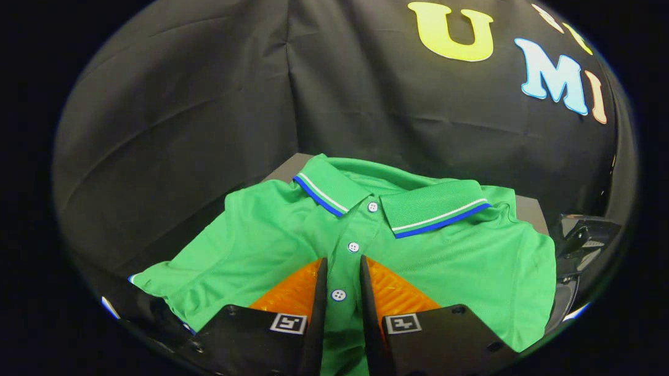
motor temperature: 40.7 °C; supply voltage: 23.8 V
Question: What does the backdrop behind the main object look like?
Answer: It is a dark, wrinkled fabric with some colorful letters on it.

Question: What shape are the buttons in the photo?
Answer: Round

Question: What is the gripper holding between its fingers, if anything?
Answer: Nothing visible; the fingers are apart

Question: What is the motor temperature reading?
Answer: The motor temperature is 40.7 °C.

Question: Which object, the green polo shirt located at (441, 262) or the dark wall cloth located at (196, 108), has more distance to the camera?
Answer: the dark wall cloth

